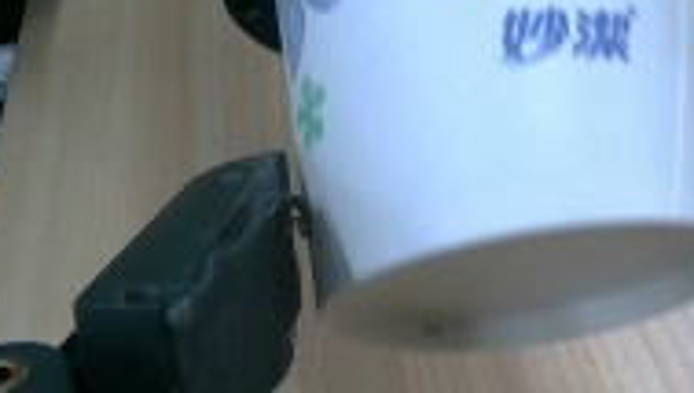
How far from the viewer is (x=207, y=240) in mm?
80

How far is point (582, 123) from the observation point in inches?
3.31

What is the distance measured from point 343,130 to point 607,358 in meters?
0.139

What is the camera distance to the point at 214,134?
30.6 cm

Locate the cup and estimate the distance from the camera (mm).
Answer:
(504,49), 86 mm

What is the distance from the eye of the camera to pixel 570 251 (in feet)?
0.290

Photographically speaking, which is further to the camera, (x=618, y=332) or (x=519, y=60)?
(x=618, y=332)

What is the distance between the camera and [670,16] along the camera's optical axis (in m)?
0.090

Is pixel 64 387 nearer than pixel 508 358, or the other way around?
pixel 64 387

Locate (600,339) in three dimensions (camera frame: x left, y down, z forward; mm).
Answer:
(-68, 39, 209)

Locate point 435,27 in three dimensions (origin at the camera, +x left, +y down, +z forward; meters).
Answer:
(-0.010, -0.019, 0.089)

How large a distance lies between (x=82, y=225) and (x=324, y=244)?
0.229 metres

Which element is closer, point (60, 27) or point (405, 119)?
point (405, 119)

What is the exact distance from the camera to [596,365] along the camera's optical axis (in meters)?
0.205

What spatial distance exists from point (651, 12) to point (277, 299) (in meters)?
0.054

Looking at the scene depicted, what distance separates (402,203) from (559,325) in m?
0.034

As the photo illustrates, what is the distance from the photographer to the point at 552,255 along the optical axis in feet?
0.291

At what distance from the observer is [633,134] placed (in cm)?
8.4
